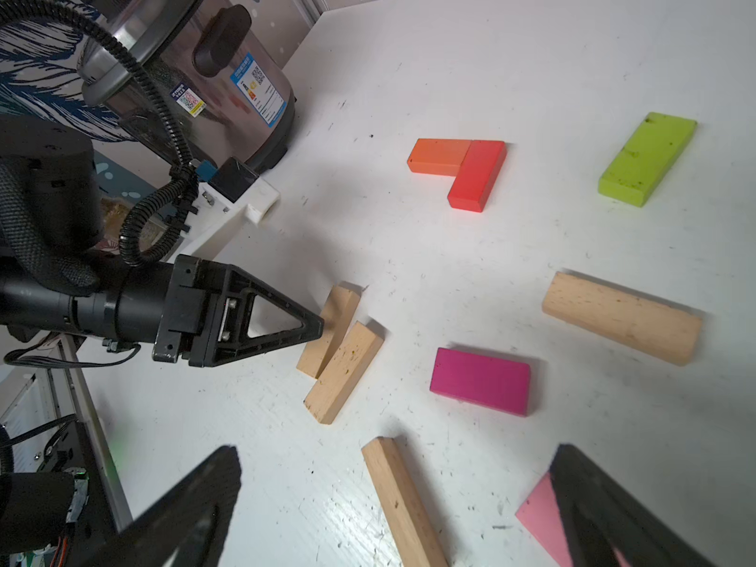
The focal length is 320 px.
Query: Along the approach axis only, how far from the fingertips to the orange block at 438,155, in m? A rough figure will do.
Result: About 0.26 m along the axis.
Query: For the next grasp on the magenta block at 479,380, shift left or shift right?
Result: Hmm, right.
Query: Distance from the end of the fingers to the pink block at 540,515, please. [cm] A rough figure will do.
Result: The fingertips are 12 cm from the pink block at 540,515.
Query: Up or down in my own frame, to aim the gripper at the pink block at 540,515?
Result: In the end effector's frame, the vertical direction toward the pink block at 540,515 is down.
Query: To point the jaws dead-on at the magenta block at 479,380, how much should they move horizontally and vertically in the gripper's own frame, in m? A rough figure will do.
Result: To line the gripper up with the magenta block at 479,380 in its own frame, it should move 0.05 m right and 0.06 m down.
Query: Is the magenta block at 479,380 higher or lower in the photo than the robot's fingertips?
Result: The magenta block at 479,380 is higher in the photo.
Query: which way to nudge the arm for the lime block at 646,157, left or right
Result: The answer is right.
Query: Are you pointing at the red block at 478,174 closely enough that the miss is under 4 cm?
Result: No.
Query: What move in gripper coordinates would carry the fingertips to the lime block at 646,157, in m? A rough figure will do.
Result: Using the gripper's own axes, the move from the fingertips to the lime block at 646,157 is 0.17 m right, 0.06 m up and 0.17 m forward.
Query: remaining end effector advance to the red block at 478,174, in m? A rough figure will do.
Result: 0.22 m forward.
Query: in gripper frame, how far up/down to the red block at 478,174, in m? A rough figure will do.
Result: The up/down move of the end effector in its own frame that lines it up with the red block at 478,174 is 0.04 m up.
